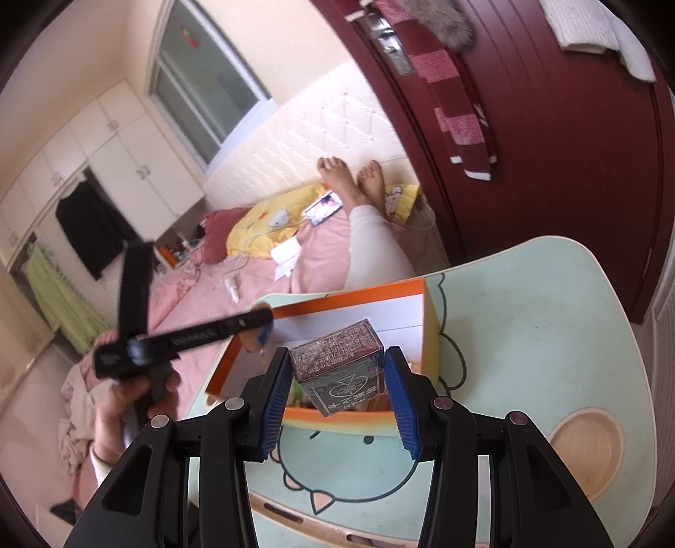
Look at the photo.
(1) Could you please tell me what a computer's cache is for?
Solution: A cache keeps recently or frequently used data close at hand so that the computer can get to it faster.
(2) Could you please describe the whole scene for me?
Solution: A gripper with dark jaws and blue pads holds a small printed carton above an open orange-and-white box on a pale green table with a cartoon design. On the left, a hand grips a black handheld device, and behind the table someone's bare feet and light-trousered leg rest on a bed with pink bedding. A dark red door with a striped scarf hanging on it, white cupboards and a window are also in view.
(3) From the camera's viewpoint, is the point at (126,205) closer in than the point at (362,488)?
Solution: No
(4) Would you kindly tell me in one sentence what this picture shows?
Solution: It shows a black gripper holding a small printed carton over an open box on a pale green table in a bedroom, with a person's legs on the bed behind.
